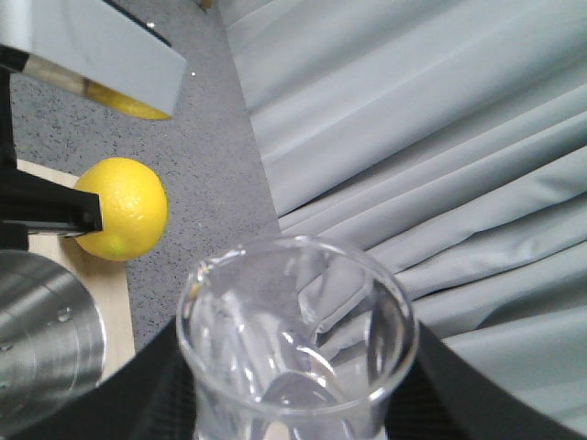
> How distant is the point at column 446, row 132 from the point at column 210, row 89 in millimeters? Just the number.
344
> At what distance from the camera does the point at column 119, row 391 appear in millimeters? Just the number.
73
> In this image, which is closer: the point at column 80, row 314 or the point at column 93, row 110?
point at column 80, row 314
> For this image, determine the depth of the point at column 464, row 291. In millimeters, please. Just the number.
527
